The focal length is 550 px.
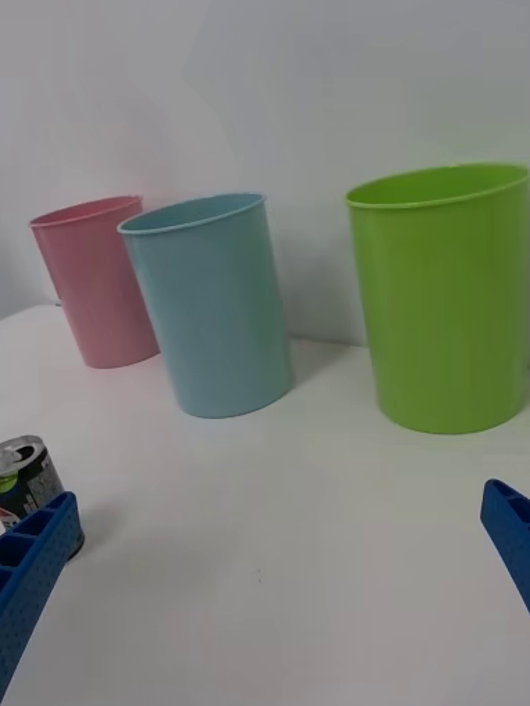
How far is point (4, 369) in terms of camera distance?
2.952ft

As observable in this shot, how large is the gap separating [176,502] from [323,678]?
0.222 metres

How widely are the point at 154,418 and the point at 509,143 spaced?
0.485 meters

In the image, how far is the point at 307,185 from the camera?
0.677 meters

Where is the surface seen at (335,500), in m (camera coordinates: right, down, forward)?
(0.060, 0.126, 0.468)

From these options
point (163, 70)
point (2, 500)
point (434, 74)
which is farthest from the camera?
point (163, 70)

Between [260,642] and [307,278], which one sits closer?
[260,642]

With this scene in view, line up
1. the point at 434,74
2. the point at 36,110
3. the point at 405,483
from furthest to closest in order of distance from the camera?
the point at 36,110
the point at 434,74
the point at 405,483

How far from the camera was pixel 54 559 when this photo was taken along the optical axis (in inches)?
5.07

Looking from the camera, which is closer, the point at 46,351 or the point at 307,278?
the point at 307,278

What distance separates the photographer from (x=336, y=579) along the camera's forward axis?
391mm

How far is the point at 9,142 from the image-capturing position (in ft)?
3.373

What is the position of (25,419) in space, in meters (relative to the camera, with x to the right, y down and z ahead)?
(-0.313, 0.087, 0.720)

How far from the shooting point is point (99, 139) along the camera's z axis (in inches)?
34.32

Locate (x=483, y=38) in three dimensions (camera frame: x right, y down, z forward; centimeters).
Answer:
(20.2, -29.2, 49.2)

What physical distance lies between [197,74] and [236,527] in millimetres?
566

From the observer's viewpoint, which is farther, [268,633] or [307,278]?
[307,278]

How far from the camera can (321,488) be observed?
19.10 inches

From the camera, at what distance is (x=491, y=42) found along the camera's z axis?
489mm

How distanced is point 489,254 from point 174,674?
39.2cm

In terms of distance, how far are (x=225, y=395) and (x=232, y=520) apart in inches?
6.97

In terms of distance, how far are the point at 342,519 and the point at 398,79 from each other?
0.439 metres

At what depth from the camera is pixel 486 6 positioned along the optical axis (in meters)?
0.479
